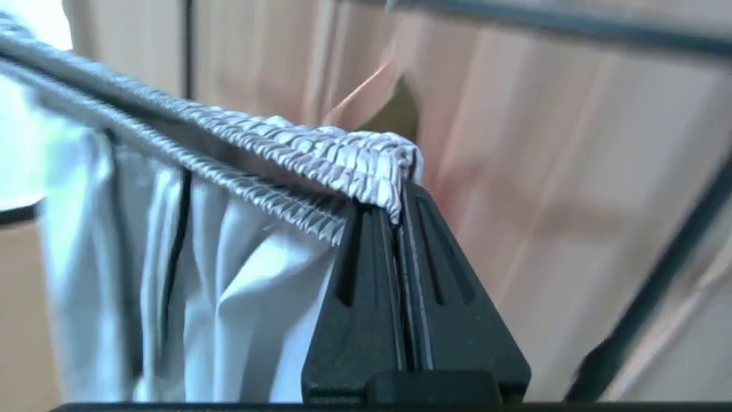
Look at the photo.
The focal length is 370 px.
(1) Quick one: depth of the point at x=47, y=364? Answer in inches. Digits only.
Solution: 38
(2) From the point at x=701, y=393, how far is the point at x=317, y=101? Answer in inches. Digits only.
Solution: 28
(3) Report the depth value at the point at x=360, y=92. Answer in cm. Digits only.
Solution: 57
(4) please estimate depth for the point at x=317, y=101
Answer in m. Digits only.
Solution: 0.60
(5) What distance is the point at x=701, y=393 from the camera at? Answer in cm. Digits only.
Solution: 53
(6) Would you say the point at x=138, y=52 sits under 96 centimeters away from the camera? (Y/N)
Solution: Y
